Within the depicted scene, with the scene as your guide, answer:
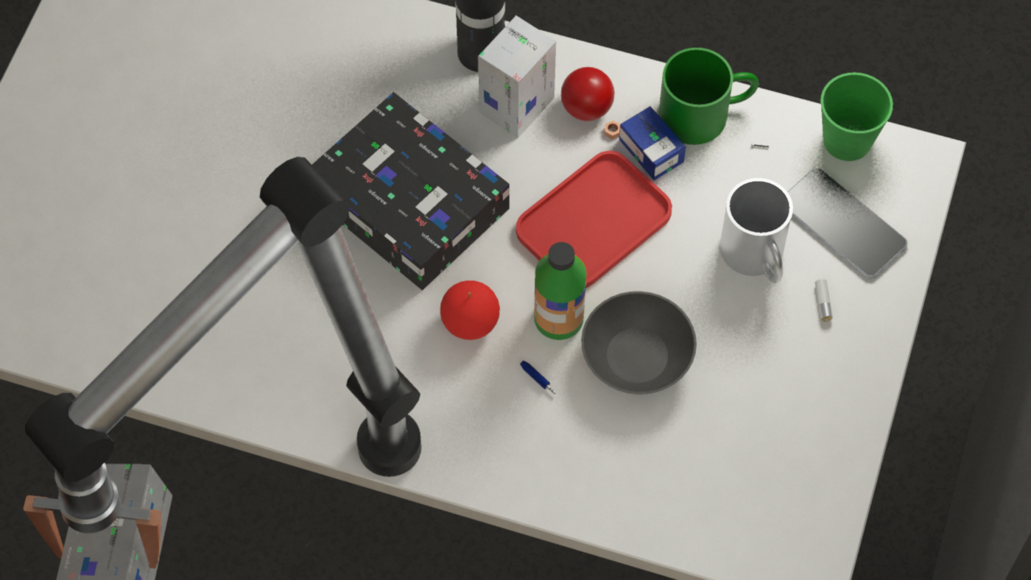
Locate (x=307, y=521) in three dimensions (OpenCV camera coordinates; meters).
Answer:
(-0.303, 0.337, 3.327)

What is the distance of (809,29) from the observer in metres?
3.735

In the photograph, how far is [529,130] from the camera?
2822 millimetres

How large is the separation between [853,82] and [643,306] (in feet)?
1.267

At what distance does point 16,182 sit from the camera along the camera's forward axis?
9.140 ft

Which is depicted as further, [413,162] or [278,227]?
[413,162]

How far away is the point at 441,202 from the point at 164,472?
871mm

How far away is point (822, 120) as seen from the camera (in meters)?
2.759

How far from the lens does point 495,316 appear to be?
2.653m

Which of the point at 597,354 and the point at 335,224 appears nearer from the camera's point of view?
the point at 335,224

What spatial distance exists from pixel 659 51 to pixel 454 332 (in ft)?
3.891

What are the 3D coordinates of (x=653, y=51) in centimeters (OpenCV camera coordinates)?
(22.5, -38.9, 371.4)

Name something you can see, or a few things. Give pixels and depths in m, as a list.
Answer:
- nut [612, 125]: 2.820 m
- bottle [560, 293]: 2.587 m

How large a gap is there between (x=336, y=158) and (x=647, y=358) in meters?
0.442

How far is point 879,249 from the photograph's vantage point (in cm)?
273.6

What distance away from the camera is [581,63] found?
9.412 feet

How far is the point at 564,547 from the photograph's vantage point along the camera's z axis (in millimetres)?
3309

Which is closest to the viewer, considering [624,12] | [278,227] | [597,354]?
[278,227]
